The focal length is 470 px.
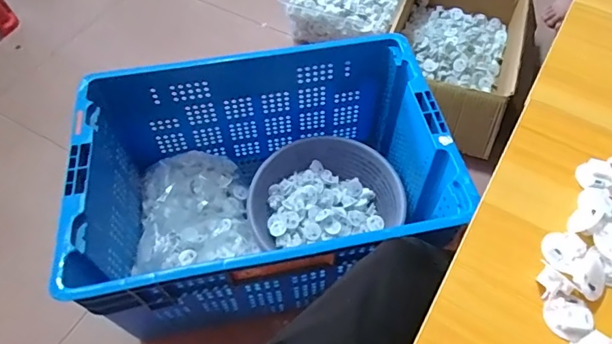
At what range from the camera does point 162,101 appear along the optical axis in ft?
2.866

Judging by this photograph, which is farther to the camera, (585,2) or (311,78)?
(311,78)

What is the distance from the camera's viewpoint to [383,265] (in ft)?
1.714

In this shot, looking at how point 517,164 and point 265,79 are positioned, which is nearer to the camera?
point 517,164

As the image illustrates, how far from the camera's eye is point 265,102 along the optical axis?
928 mm

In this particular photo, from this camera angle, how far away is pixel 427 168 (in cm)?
76.7

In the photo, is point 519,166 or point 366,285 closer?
point 519,166

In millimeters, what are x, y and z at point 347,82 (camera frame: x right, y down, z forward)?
(84, -180, 923)

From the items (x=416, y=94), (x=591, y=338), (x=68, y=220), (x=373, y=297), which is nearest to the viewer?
(x=591, y=338)

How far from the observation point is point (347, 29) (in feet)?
3.847

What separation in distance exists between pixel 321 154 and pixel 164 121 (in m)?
0.326

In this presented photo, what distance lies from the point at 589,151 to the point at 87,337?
35.26 inches

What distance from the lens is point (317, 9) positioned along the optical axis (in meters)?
1.176

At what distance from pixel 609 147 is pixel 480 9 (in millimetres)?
972

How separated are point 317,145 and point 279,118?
0.102m

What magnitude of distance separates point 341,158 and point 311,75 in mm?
206

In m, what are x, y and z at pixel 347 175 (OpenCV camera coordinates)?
(0.089, 0.004, 0.997)

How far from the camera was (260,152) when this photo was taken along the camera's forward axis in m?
1.056

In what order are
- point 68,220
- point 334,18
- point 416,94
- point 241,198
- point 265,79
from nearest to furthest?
point 68,220 → point 416,94 → point 265,79 → point 241,198 → point 334,18

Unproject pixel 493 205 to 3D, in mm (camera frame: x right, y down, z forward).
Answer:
(162, 28, 400)

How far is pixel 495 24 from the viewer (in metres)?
1.266

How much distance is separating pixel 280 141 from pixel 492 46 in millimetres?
651

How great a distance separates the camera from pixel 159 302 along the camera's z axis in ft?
2.325
